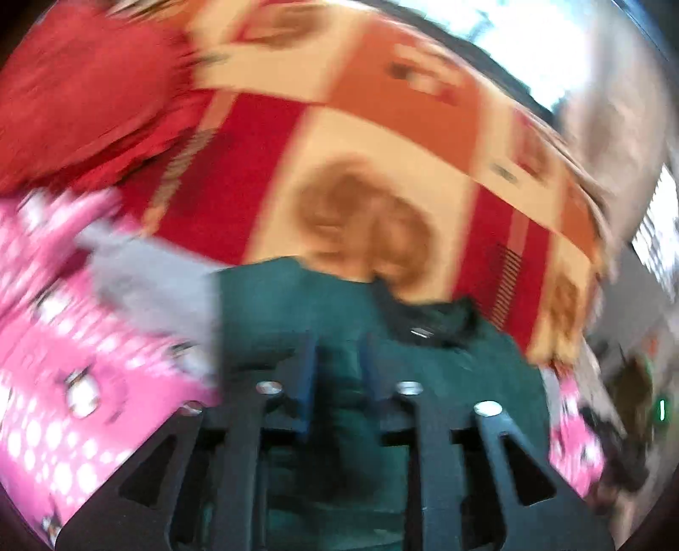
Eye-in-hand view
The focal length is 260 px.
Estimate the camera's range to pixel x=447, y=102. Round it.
33 cm.
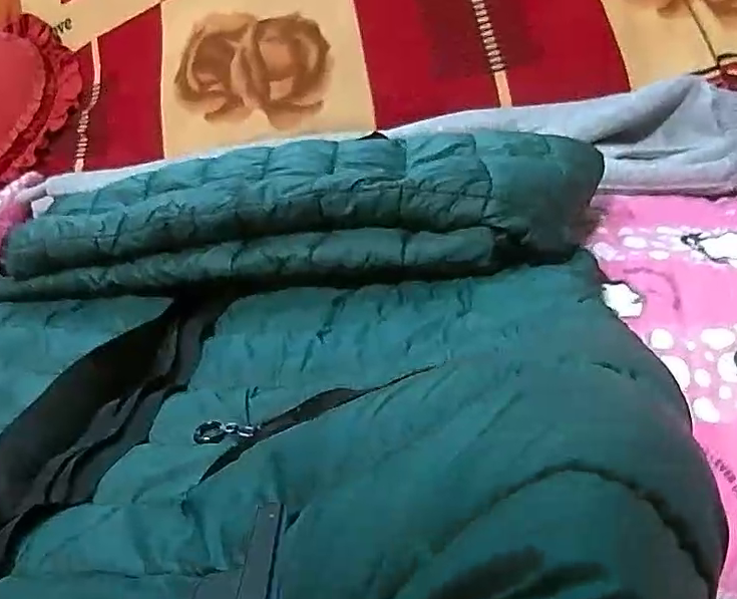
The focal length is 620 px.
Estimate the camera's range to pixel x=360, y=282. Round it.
34 cm.
